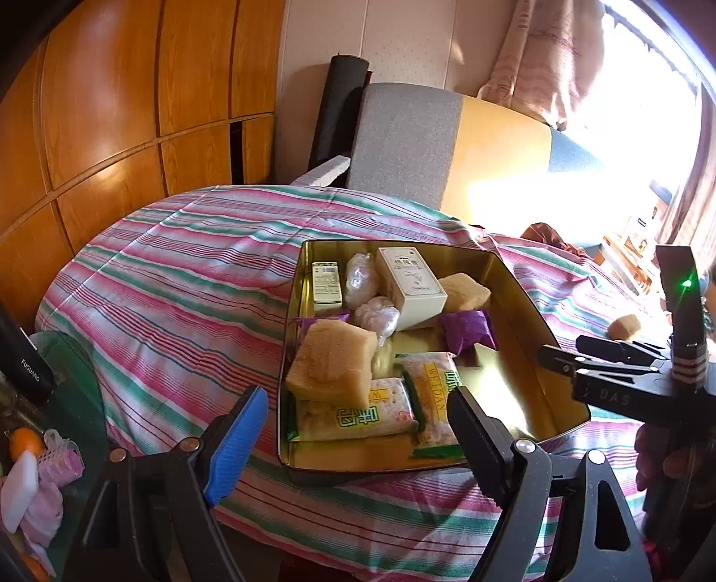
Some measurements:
[request] Would shifting the purple packet at (466, 328) a little to the left in the picture bring it closer to the yellow sponge at (329, 370) there?
[reply] yes
[request] If a card slides sideways across the lens and the yellow sponge at (329, 370) is still visible after the purple packet at (466, 328) is hidden, which side did the card come from, right or left?
[reply] right
